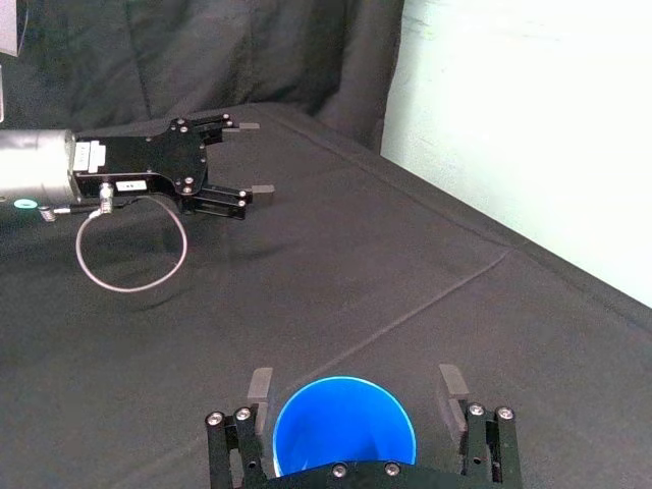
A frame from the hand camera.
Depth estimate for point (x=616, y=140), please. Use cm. Maybe 60 centimeters.
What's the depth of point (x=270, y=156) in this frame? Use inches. Around 25 inches.
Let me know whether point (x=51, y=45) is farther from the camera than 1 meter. no
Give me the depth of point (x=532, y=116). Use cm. It's roughly 70 centimeters from the lens.
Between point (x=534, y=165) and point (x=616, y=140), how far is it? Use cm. Somewhere around 14 centimeters.
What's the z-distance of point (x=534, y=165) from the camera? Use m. About 0.72 meters.
